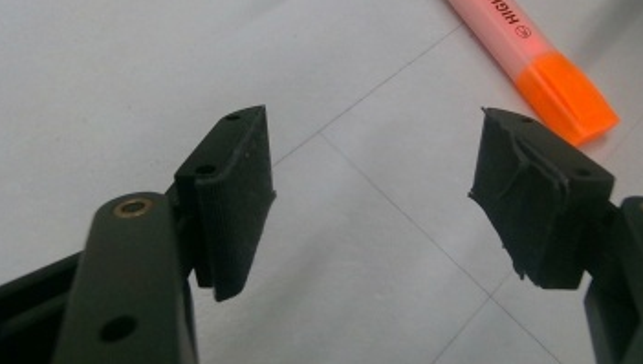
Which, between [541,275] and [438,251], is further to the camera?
[438,251]

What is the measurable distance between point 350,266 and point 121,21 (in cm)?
16.2

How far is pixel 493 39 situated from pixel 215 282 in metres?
0.16

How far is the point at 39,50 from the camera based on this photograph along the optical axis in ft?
0.62

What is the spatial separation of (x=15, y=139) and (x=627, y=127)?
0.26m

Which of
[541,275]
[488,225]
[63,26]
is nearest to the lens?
[541,275]

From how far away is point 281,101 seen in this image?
0.18 meters

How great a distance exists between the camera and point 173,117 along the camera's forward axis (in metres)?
0.17

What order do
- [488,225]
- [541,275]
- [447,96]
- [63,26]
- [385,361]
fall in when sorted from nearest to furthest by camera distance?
1. [541,275]
2. [385,361]
3. [488,225]
4. [447,96]
5. [63,26]

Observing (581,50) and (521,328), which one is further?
(581,50)

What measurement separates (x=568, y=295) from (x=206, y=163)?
0.13 m

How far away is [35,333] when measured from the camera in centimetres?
6.8

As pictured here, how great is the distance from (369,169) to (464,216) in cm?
4.2

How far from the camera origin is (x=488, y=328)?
0.13 meters

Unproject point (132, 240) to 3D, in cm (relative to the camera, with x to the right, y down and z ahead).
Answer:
(-3.3, 1.0, 7.2)

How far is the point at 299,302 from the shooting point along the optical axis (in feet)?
0.45

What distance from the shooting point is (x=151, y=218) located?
7.7cm

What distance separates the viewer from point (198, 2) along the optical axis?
203mm

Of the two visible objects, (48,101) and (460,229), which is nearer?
(460,229)

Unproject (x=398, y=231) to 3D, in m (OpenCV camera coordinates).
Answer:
(0.029, 0.019, 0.149)

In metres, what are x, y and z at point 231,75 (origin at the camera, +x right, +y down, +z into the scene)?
(-0.040, -0.048, 0.182)

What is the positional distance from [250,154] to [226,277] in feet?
0.09

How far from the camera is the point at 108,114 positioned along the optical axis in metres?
0.17
